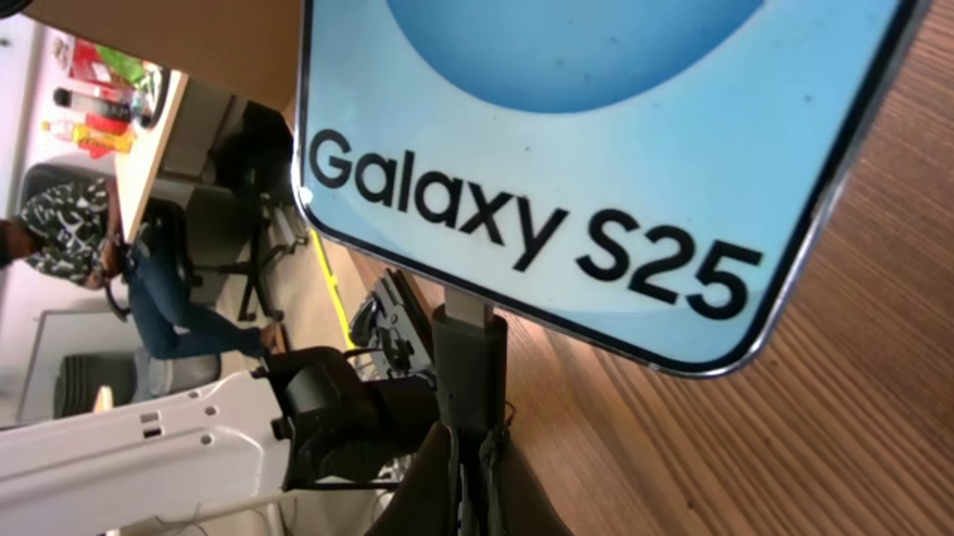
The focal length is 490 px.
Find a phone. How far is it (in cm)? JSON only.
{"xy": [582, 155], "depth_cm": 5.4}
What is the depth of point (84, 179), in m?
2.043
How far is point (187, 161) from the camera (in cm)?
208.8
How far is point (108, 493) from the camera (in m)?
0.241
